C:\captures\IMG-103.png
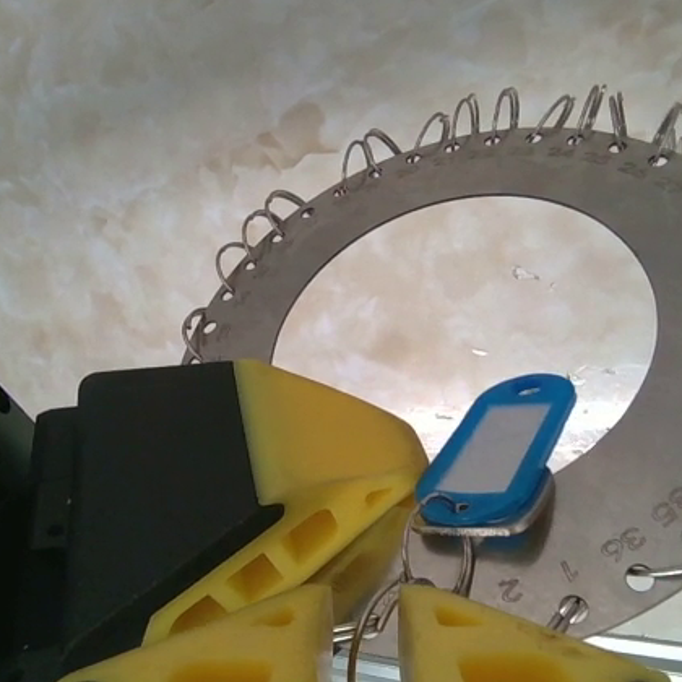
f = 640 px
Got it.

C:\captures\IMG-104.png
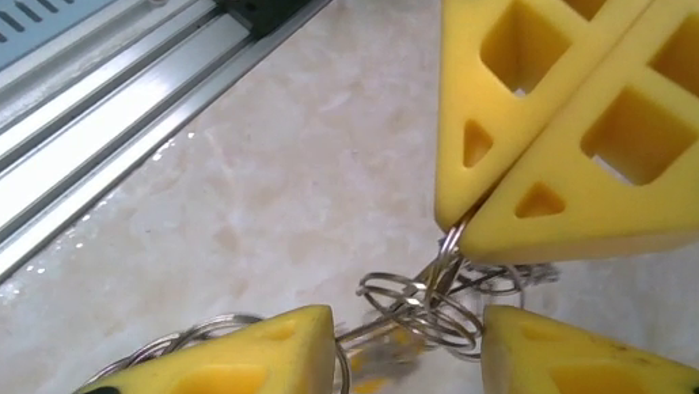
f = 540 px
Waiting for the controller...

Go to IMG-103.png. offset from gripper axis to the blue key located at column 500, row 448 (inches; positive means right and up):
1.0, 0.4
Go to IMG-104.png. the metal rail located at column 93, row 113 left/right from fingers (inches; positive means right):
-7.1
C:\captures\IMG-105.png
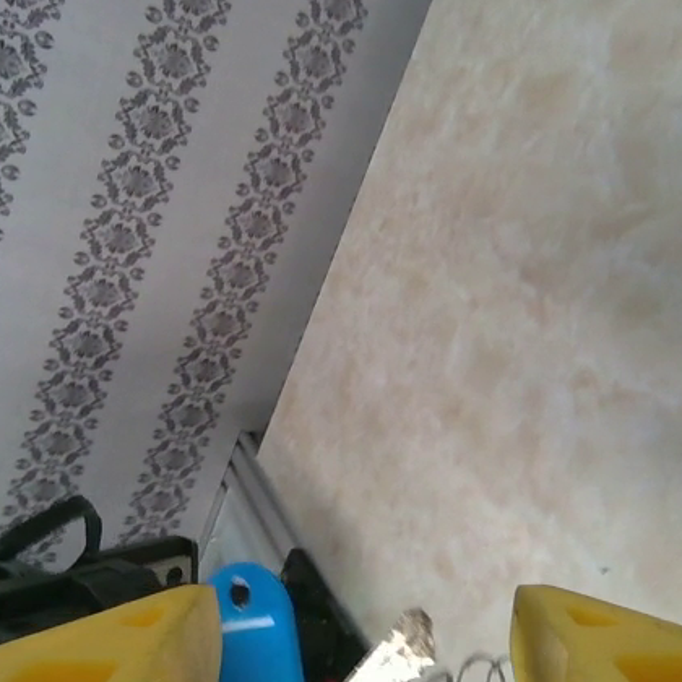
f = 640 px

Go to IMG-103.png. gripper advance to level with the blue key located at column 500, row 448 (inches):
1.2
